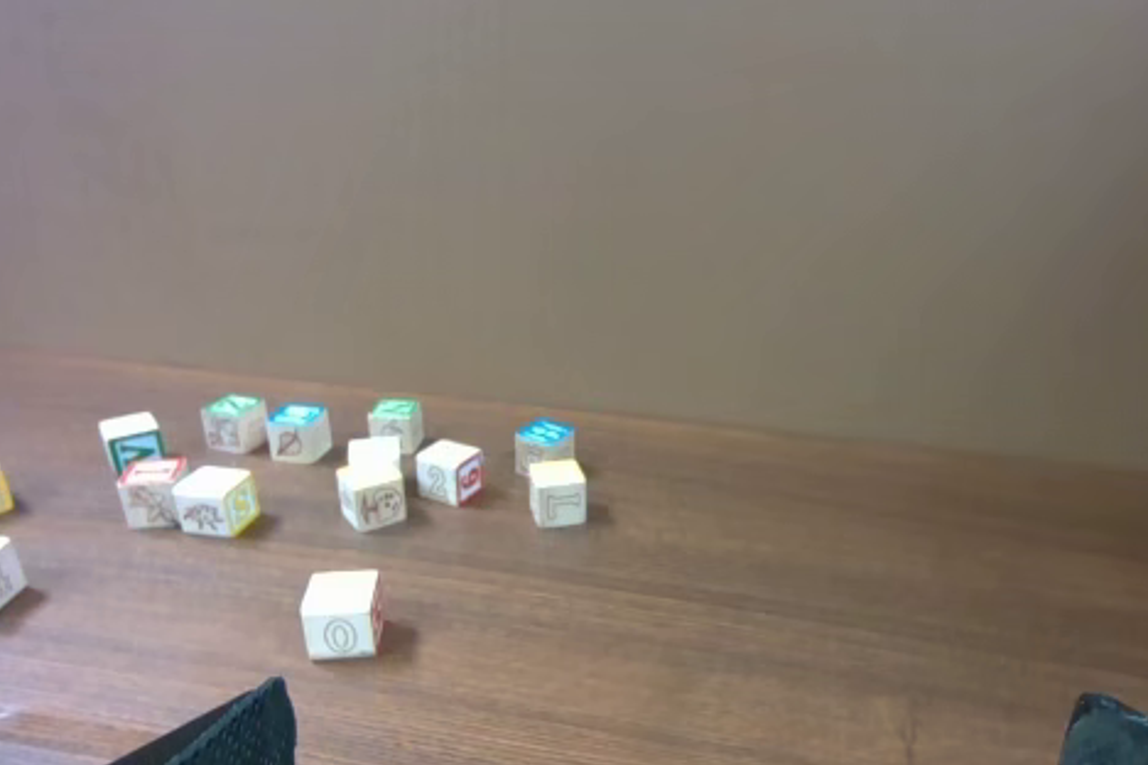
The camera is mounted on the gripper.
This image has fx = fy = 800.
### How wide is the pale cube @ (339, 604) where the fingers would close on it?
1.3 inches

### Estimate how far from the lens the pale cube @ (339, 604) is.
Roughly 14.2 inches.

